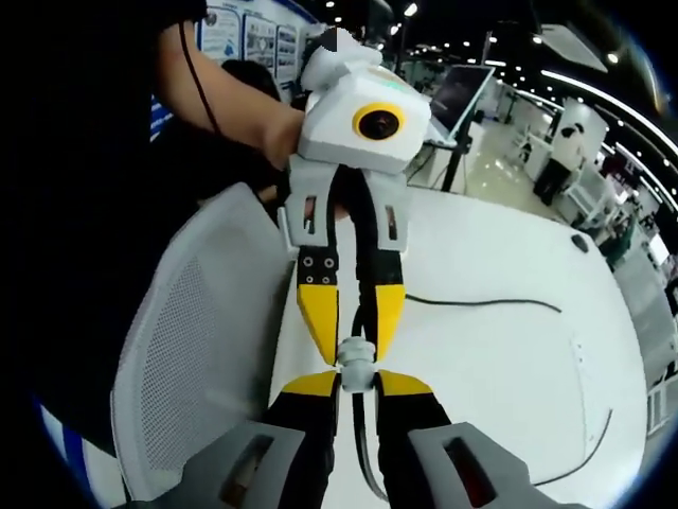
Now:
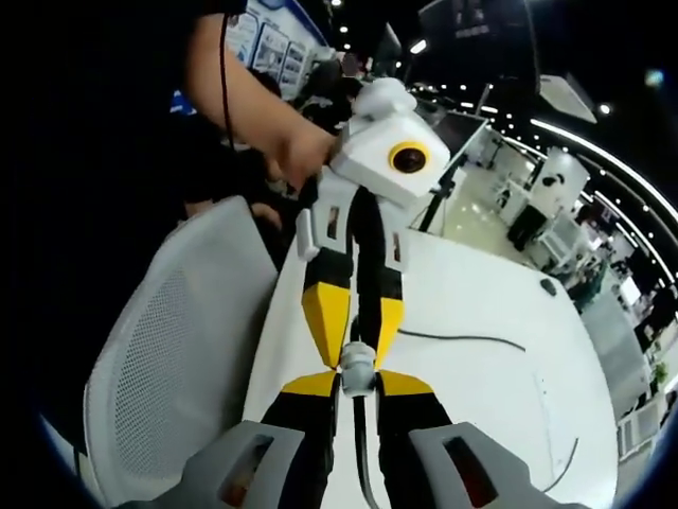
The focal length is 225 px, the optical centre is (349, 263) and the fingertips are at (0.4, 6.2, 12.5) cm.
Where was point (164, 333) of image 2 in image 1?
[184, 331]
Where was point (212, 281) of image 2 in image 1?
[227, 272]
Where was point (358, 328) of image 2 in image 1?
[361, 318]
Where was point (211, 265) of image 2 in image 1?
[223, 257]
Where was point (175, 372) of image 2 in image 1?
[200, 367]
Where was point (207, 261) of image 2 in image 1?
[218, 254]
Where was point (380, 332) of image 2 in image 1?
[378, 324]
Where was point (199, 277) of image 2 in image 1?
[213, 271]
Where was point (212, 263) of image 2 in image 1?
[224, 255]
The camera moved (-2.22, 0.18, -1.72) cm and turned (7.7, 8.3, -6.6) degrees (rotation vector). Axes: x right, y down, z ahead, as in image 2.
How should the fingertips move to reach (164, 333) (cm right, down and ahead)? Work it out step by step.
Same point in image 1: (184, 331)
Lens distortion: too large to triangulate
Depth by eye ~ 17.4 cm
Right of the camera ~ -20.1 cm
Down from the camera ~ 7.7 cm
From the fingertips = (right, down, depth) - fingertips = (-20.1, 7.7, 17.4) - (0.4, 6.2, 12.5) = (-20.5, 1.5, 4.9) cm
If I closed now, would that point be between the fingertips? no
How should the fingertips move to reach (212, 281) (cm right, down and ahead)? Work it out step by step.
Same point in image 1: (227, 272)
Lens distortion: too large to triangulate
Depth by eye ~ 25.8 cm
Right of the camera ~ -18.2 cm
Down from the camera ~ 2.4 cm
From the fingertips = (right, down, depth) - fingertips = (-18.2, 2.4, 25.8) - (0.4, 6.2, 12.5) = (-18.6, -3.8, 13.3) cm
If I closed now, would that point be between the fingertips? no
